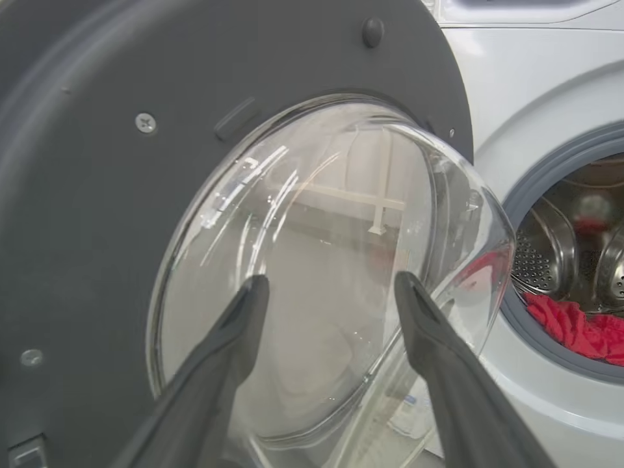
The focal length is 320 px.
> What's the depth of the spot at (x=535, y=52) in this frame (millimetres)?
roughly 329 millimetres
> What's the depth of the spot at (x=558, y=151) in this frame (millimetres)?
roughly 354 millimetres
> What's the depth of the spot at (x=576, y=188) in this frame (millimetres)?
roughly 622 millimetres
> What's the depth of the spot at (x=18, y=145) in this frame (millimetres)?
roughly 111 millimetres
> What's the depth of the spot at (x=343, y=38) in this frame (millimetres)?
roughly 180 millimetres
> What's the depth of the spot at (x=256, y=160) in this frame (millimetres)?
roughly 159 millimetres
